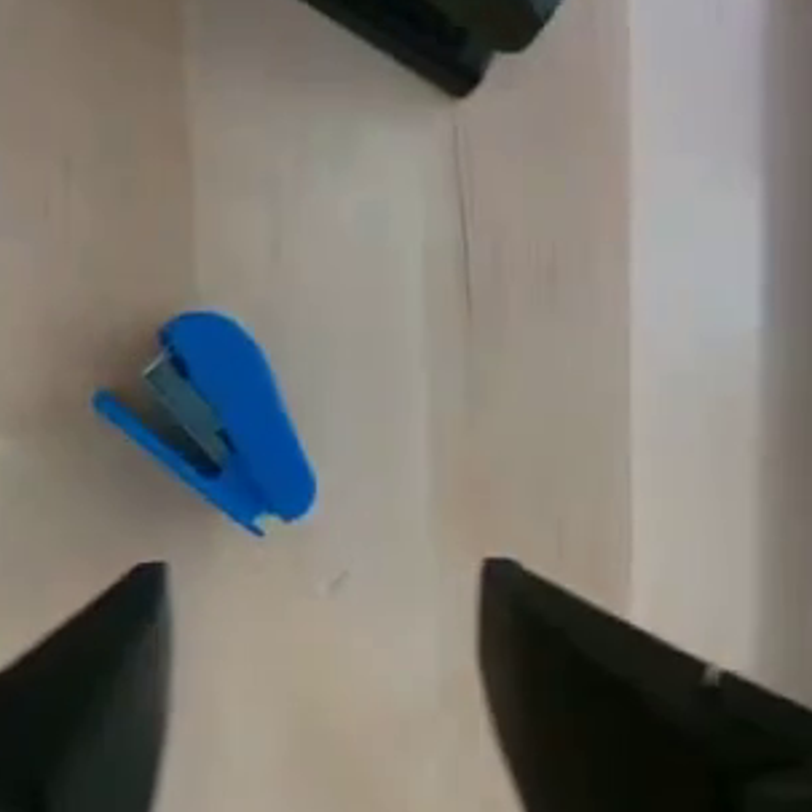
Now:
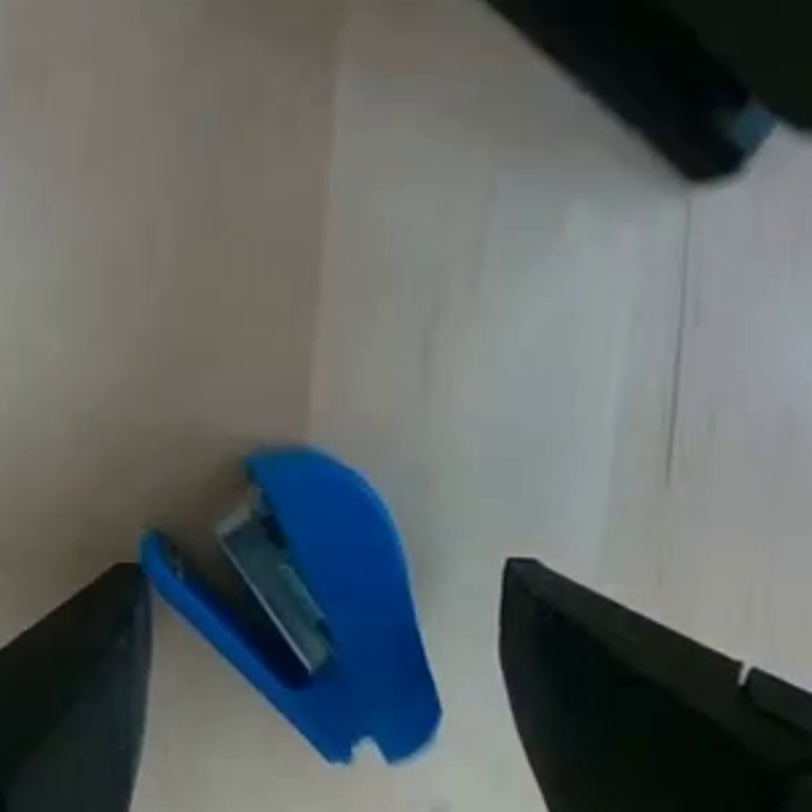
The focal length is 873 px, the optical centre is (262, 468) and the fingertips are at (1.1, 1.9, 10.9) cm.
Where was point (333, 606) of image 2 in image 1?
[228, 416]
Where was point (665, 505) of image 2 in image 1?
[469, 325]
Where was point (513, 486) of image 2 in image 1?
[352, 320]
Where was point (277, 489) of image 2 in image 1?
[180, 341]
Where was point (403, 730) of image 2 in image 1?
[292, 501]
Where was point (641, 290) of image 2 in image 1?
[428, 176]
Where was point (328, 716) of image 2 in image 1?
[237, 496]
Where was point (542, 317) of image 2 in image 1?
[357, 201]
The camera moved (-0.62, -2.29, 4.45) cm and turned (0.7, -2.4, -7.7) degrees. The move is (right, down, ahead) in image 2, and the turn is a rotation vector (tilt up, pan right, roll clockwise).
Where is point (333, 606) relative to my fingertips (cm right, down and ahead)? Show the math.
In image 1: (228, 416)
Lens distortion: small
Corrected for the turn = (228, 416) rotated by (-0.7, 2.4, 7.7) degrees = (271, 425)
Parallax in y = 425 - 606 = -181 px
Pixels from centre = 425 - 468 = -43 px
Depth = (focal length * move down - pixels from centre * move ahead) / parallax = (873 * (-2.29) - (-43) * 4.45) / (-181) = (-1999.17 - (-191.35)) / (-181) = -1807.82 / (-181) = 10.0 cm
Right of the camera = (x - centre x) * depth / focal length = (333 - 262) * 10.0 / 873 = 0.8 cm
Down from the camera = (y - centre y) * depth / focal length = (606 - 468) * 10.0 / 873 = 1.6 cm
Offset = (right, down, depth) - fingertips = (0.8, 1.6, 10.0) - (1.1, 1.9, 10.9) = (-0.3, -0.3, -0.9) cm
Between the fingers? yes
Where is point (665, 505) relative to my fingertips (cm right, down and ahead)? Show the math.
In image 1: (469, 325)
Lens distortion: small
Corrected for the turn = (469, 325) rotated by (-0.7, 2.4, 7.7) degrees = (524, 366)
Parallax in x = 524 - 665 = -141 px
Pixels from centre = 524 - 262 = 262 px
Depth = (focal length * move right - pixels from centre * move ahead) / parallax = (873 * (-0.62) - 262 * 4.45) / (-141) = (-541.26 - 1165.9) / (-141) = -1707.16 / (-141) = 12.1 cm
Right of the camera = (x - centre x) * depth / focal length = (665 - 262) * 12.1 / 873 = 5.6 cm
Down from the camera = (y - centre y) * depth / focal length = (505 - 468) * 12.1 / 873 = 0.5 cm
Offset = (right, down, depth) - fingertips = (5.6, 0.5, 12.1) - (1.1, 1.9, 10.9) = (4.5, -1.4, 1.2) cm
Between the fingers? no
